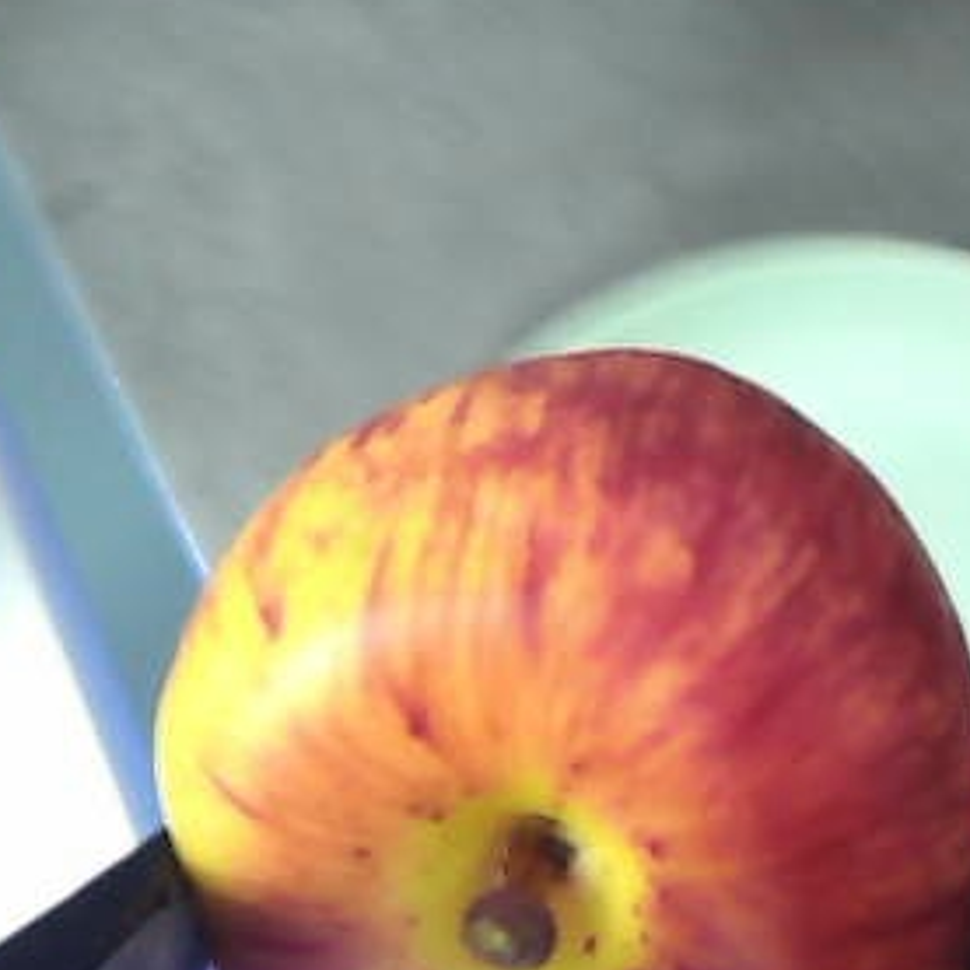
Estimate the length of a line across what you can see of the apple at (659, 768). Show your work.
Actual span ≈ 6.0 cm
Opposite edges: (204, 920), (968, 665)
Apparent span = √((968 - 204)² + (920 - 665)²) = 805 px
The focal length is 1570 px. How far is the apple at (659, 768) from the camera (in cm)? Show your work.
Depth = focal length · actual span / apparent span = 1570 · 6.0 / 805 = 11.7 cm
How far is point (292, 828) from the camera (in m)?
0.112
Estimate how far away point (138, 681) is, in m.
0.379
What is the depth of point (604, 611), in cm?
10.6
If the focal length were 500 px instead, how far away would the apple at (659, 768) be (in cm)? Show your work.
Depth = focal length · actual span / apparent span = 500 · 6.0 / 805 = 3.7 cm
